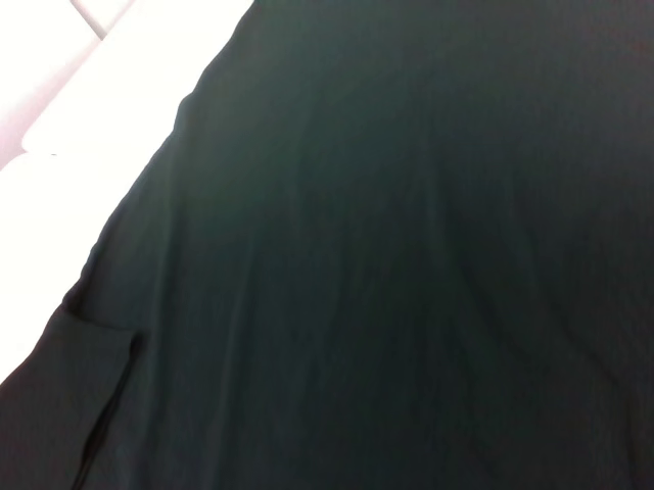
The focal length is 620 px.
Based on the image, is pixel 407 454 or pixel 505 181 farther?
pixel 505 181

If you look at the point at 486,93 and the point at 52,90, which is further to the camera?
the point at 52,90

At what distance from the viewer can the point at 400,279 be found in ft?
1.280

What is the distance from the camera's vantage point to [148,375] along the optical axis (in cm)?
43.0

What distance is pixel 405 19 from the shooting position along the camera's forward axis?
56.1 centimetres

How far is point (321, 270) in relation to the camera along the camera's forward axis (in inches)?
16.63

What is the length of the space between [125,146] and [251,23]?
19.2cm

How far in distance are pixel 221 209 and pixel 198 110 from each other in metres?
0.157

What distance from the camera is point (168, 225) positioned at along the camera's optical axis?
20.57 inches

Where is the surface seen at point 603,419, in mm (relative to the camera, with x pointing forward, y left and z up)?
(293, -127, -81)

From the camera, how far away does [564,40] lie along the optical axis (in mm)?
459

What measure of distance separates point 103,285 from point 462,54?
345mm

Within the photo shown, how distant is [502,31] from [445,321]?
263mm

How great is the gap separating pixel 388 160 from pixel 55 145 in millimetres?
434

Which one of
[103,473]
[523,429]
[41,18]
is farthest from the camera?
[41,18]

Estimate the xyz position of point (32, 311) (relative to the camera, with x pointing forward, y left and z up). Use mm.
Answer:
(538, 259, -57)

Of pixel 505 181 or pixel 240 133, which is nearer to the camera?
pixel 505 181

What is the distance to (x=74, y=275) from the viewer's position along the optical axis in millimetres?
544

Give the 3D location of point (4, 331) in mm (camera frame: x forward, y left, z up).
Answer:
(537, 282, -73)

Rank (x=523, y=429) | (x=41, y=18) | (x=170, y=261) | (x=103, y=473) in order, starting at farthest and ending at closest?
(x=41, y=18)
(x=170, y=261)
(x=103, y=473)
(x=523, y=429)

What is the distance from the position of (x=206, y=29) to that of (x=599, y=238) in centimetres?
53.3

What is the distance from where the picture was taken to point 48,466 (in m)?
0.418

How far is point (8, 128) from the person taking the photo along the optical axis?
0.761 m
